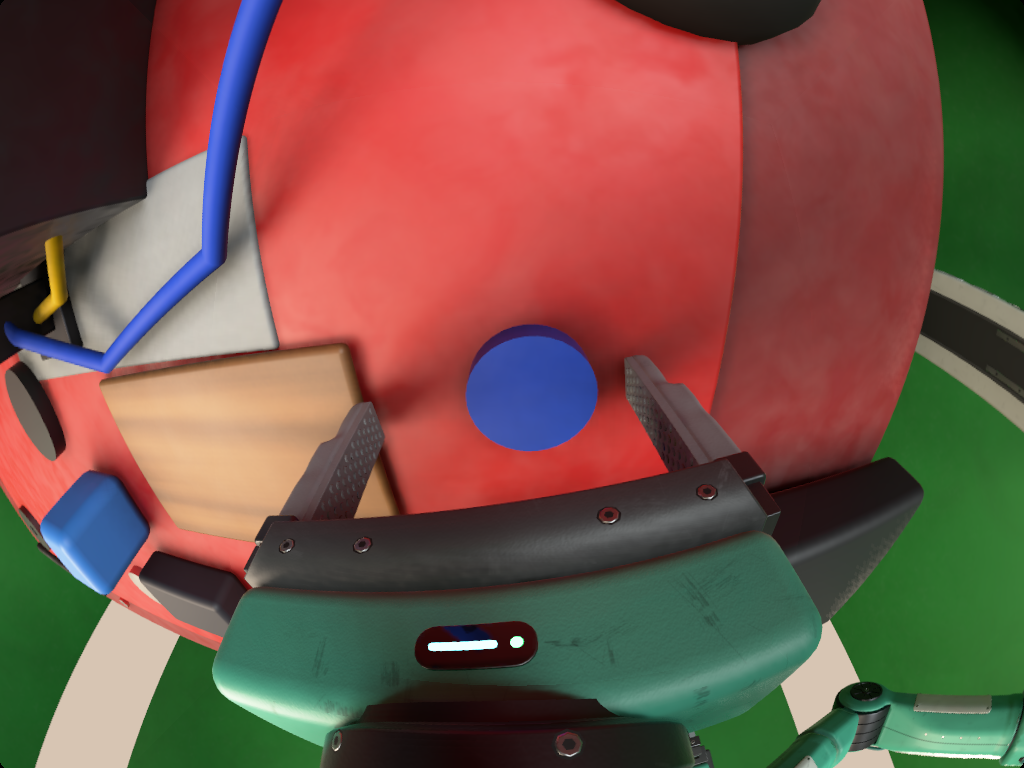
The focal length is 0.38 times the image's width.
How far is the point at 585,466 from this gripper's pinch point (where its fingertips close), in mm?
62

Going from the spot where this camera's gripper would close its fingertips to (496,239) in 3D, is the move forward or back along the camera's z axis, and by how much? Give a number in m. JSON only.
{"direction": "back", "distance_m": 0.025}

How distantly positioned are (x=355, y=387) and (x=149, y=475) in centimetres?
21.5

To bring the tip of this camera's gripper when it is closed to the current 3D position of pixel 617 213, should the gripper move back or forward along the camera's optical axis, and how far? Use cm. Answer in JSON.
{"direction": "back", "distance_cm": 3.0}

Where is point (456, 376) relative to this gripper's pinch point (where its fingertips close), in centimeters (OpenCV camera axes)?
(-1.8, -1.0, 0.2)

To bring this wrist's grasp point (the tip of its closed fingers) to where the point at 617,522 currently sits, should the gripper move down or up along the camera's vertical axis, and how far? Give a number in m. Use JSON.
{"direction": "down", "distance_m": 0.019}

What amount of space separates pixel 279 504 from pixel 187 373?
3.72 inches

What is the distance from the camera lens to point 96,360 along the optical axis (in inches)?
5.03

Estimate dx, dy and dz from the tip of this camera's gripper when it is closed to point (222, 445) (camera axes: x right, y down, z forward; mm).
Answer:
(-160, 29, 10)

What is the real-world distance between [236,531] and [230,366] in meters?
0.141

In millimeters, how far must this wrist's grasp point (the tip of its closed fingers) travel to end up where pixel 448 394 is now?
23

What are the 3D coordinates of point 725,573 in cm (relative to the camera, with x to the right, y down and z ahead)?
(3.5, 3.1, 5.0)

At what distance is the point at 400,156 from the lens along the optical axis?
0.403 ft

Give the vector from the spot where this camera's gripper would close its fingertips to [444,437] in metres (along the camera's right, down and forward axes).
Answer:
(-0.027, 0.019, 0.017)

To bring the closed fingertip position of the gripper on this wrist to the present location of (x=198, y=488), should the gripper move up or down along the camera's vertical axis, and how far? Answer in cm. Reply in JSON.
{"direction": "down", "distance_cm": 6.4}

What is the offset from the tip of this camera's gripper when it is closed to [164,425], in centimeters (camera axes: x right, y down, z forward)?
(-21.1, 1.9, 0.4)

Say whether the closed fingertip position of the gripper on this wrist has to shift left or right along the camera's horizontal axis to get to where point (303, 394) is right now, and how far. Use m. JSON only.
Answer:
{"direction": "left", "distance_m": 0.091}

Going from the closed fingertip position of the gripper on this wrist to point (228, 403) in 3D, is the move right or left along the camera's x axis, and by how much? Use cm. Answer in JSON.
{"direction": "left", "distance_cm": 14.2}

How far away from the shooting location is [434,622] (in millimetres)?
53

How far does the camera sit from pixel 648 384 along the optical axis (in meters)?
0.134
